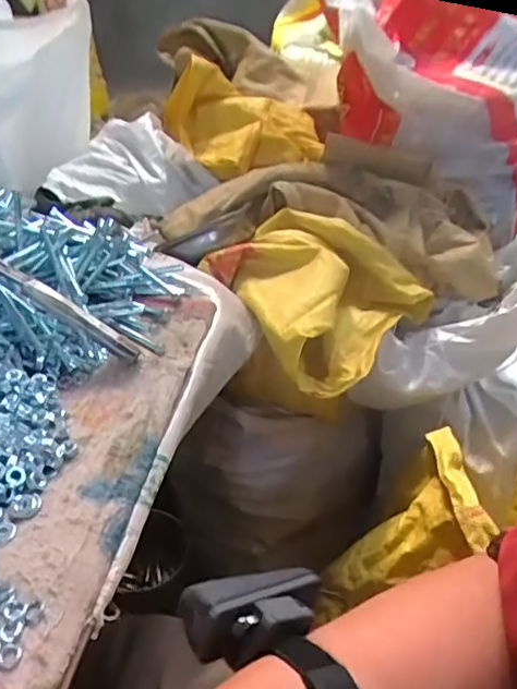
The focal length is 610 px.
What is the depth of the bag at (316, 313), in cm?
67.2
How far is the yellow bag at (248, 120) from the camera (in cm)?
85.2
